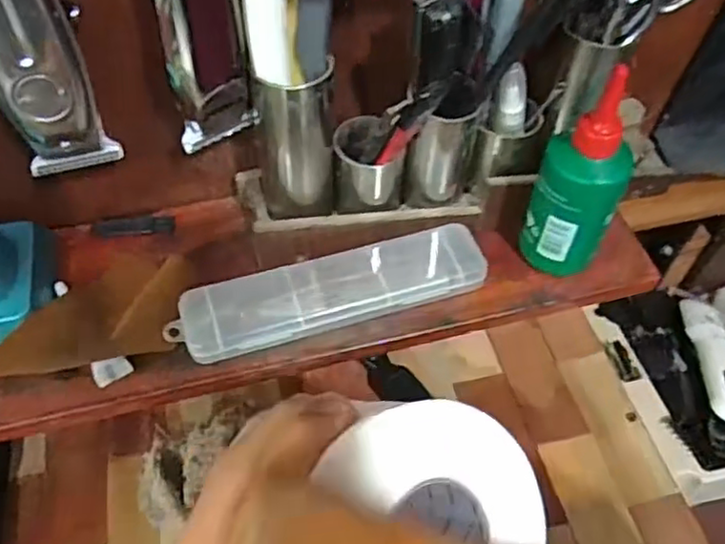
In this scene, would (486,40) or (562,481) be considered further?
(562,481)

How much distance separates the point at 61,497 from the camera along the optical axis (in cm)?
40.5

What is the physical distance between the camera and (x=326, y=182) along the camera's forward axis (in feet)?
1.15

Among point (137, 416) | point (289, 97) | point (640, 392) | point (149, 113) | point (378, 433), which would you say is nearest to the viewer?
point (378, 433)

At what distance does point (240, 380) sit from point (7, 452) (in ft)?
0.62

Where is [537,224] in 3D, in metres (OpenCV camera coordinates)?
(0.091, -0.025, 0.351)

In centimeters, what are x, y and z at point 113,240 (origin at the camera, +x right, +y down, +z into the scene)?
(-14.3, -1.8, 38.1)

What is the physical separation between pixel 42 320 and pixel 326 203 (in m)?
0.15

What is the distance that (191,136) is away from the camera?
0.32m

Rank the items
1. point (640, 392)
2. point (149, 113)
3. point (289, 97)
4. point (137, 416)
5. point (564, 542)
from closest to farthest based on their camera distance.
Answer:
point (289, 97) → point (149, 113) → point (564, 542) → point (137, 416) → point (640, 392)

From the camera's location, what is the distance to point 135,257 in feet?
1.23

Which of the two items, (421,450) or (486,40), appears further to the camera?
(486,40)

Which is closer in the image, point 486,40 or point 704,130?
point 486,40

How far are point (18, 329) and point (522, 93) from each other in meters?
0.27

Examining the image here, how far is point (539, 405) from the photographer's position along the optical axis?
451mm

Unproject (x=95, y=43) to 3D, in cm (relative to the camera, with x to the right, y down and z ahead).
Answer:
(-12.1, -10.4, 30.0)

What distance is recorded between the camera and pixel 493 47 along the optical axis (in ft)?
1.04

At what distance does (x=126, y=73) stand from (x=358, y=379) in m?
0.25

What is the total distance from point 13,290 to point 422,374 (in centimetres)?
26.2

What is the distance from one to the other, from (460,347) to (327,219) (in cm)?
17.1

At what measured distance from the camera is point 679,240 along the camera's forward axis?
0.63 metres

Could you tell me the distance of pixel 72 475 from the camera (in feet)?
1.36

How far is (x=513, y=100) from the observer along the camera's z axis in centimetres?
33.1
